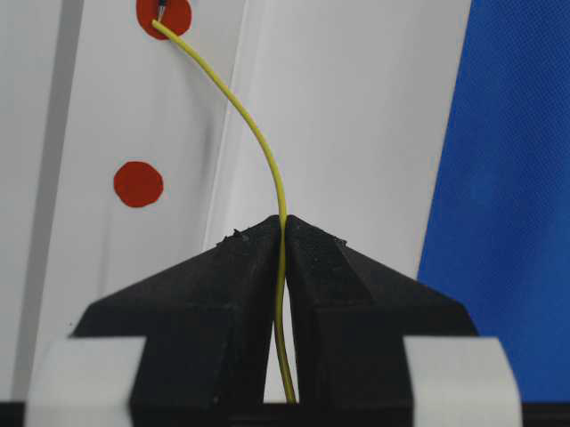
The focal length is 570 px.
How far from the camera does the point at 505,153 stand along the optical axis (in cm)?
23.0

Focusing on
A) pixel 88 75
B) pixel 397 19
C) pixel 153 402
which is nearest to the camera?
pixel 153 402

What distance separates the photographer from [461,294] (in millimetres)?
235

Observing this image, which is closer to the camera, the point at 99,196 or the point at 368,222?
the point at 99,196

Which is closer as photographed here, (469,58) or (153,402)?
(153,402)

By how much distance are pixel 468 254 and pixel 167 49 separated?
0.144 m

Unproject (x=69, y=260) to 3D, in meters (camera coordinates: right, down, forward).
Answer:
(-0.073, 0.018, 0.202)

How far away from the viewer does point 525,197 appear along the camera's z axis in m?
0.232

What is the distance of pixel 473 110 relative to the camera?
229 millimetres

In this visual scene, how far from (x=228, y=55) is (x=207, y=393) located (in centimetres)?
15.6

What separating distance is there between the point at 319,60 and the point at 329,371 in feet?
0.561

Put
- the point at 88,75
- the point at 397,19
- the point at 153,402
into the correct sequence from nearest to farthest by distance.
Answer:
1. the point at 153,402
2. the point at 88,75
3. the point at 397,19

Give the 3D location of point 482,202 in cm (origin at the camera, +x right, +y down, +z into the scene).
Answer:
(8.5, -0.3, 23.2)

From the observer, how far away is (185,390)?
62 mm

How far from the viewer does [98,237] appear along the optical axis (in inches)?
7.93

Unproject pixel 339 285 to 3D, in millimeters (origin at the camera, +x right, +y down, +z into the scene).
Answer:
(10, 12, 91)

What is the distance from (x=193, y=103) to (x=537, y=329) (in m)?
0.169

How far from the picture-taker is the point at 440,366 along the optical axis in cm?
6.6

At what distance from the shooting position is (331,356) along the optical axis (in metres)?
0.069

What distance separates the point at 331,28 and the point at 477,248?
4.22 inches

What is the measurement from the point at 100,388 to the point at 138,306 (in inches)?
0.60

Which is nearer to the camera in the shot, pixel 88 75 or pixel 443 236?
pixel 88 75

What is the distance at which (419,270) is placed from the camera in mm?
234
